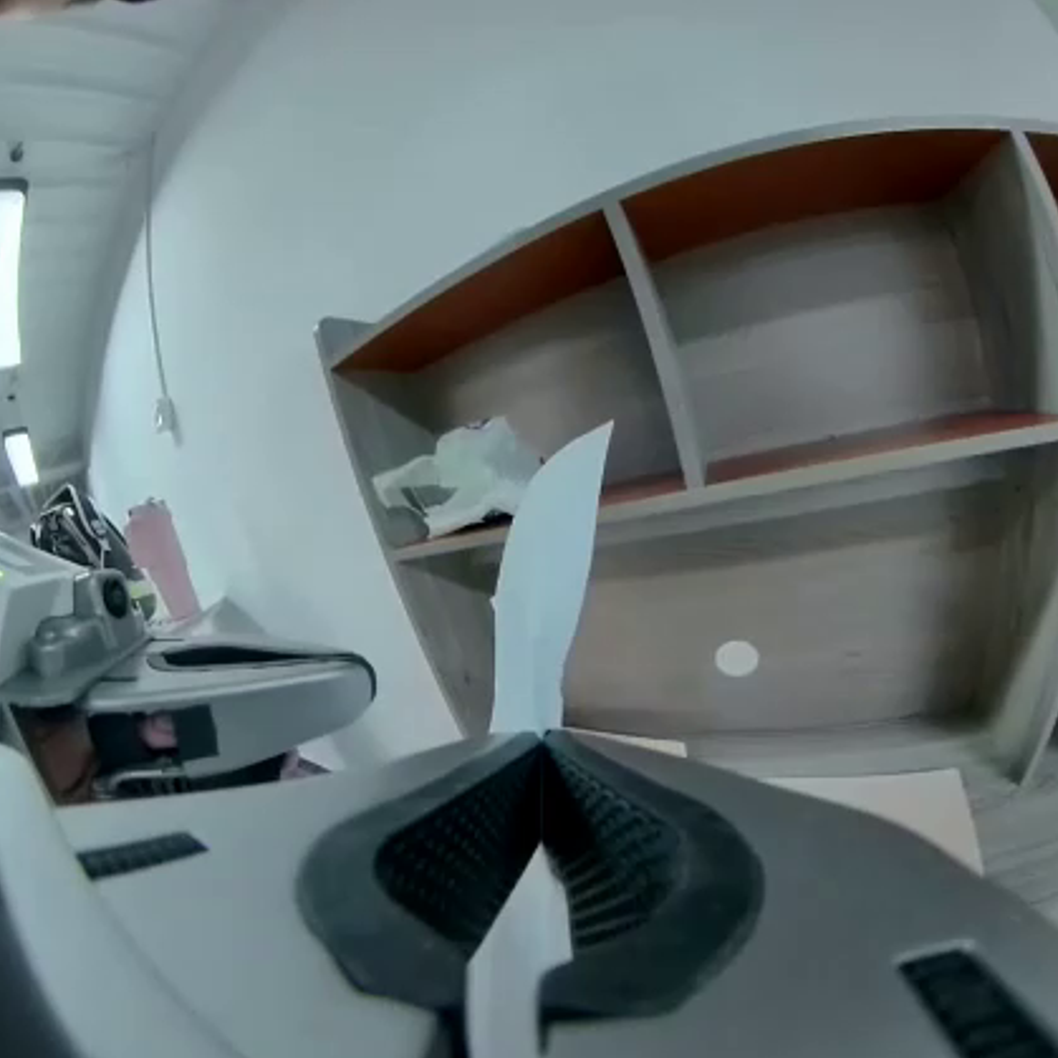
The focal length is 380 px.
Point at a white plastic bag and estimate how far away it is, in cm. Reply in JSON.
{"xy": [481, 473], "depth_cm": 31.1}
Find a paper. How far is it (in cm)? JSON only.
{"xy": [541, 571], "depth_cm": 13.2}
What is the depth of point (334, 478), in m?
0.60
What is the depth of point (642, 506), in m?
0.26
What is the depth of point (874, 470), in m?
0.19
